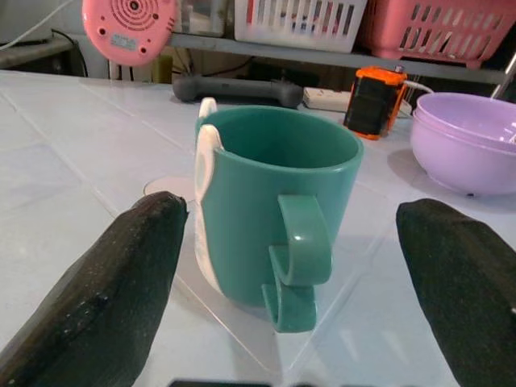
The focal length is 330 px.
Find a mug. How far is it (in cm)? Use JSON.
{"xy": [274, 185], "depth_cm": 13.0}
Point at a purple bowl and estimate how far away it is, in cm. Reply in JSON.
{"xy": [463, 148], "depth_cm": 30.6}
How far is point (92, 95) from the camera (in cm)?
51.4
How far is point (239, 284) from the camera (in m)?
0.16
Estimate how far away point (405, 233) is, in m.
0.10
